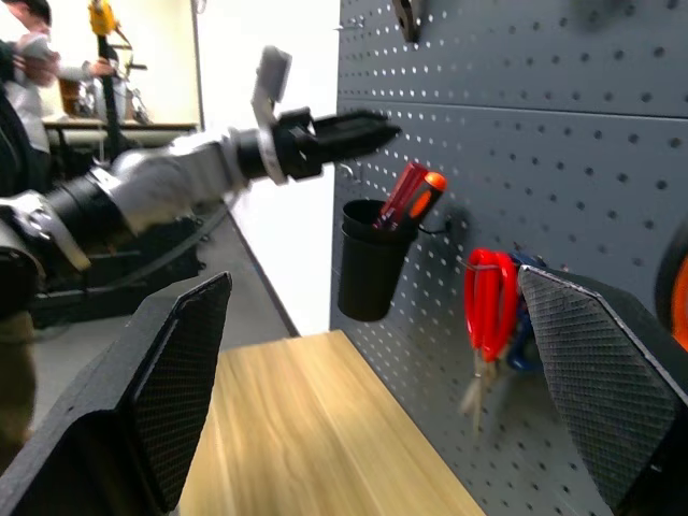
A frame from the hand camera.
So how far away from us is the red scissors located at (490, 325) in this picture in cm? Approximately 31.1 centimeters
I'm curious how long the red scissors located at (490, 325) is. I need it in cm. Approximately 8.5 centimeters
